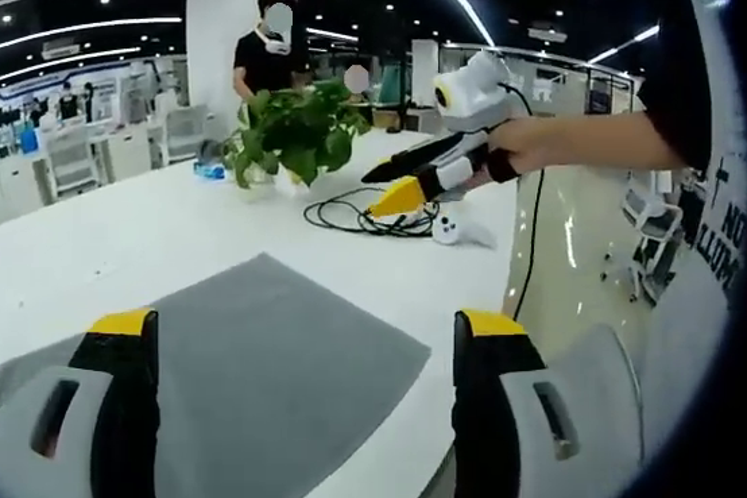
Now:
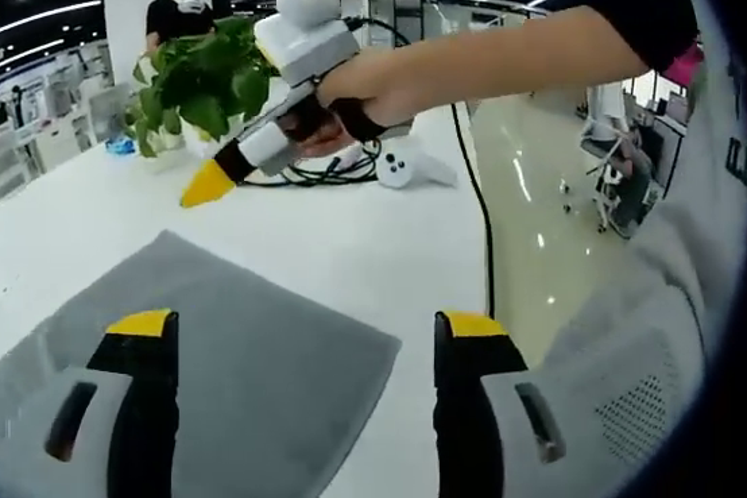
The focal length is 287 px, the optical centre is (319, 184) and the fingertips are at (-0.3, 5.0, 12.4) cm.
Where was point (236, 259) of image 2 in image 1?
[323, 283]
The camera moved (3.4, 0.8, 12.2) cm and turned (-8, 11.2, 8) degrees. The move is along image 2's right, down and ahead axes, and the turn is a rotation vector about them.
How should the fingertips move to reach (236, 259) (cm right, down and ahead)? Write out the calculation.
In image 1: (323, 283)
Lens distortion: too large to triangulate
Estimated depth: about 32.0 cm
Right of the camera: about -9.8 cm
Down from the camera: about 8.9 cm
From the fingertips = (right, down, depth) - fingertips = (-9.8, 8.9, 32.0) - (-0.3, 5.0, 12.4) = (-9.5, 3.9, 19.6) cm
Between the fingers? no
